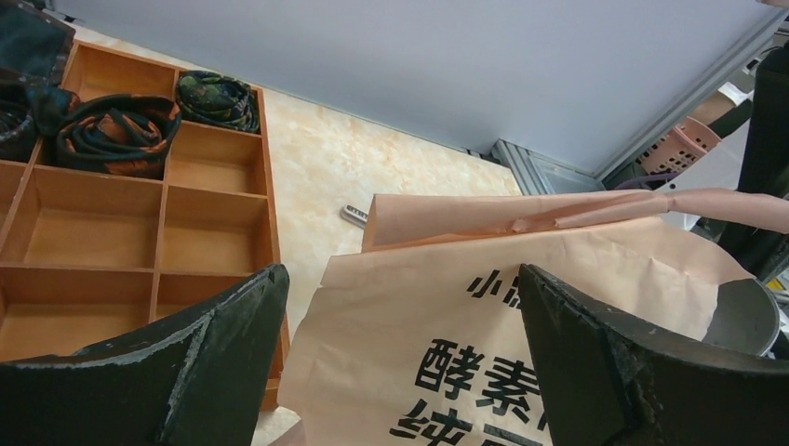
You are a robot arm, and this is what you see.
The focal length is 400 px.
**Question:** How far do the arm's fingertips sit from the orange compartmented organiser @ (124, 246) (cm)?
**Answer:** Roughly 28.2 cm

